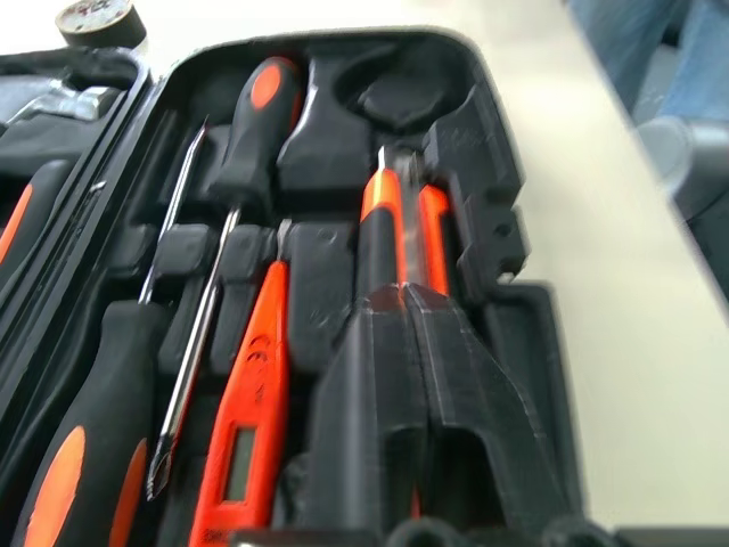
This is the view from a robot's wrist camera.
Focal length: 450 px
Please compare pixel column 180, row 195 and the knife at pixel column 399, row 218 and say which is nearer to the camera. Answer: knife at pixel column 399, row 218
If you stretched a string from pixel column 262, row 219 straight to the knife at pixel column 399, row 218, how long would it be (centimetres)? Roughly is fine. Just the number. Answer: 5
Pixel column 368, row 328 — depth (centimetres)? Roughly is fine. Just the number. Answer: 7
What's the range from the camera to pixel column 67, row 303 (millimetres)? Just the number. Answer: 135
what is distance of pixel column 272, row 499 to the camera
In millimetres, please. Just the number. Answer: 104
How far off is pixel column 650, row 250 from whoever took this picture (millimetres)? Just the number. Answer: 158
